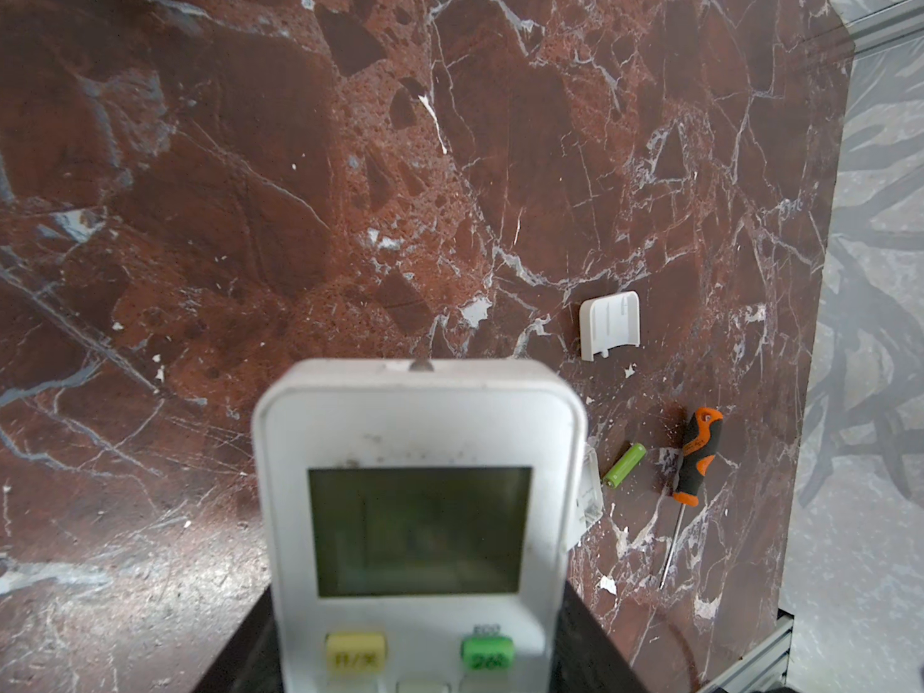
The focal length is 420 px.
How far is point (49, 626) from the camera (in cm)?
14.5
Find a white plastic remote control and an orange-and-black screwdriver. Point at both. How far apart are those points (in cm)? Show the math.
White plastic remote control: at (418, 445), depth ≈ 6.8 cm
Orange-and-black screwdriver: at (695, 463), depth ≈ 35.8 cm
Gap in the image plane ≈ 24.1 cm
Depth gap = 35.8 - 6.8 = 29.0 cm
Total distance = √(gap in the image plane² + depth gap²) = √(24.1² + 29.0²) = 37.7 cm
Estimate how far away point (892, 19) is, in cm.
50.9
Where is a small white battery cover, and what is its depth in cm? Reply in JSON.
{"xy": [609, 325], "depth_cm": 28.6}
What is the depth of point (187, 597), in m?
0.17
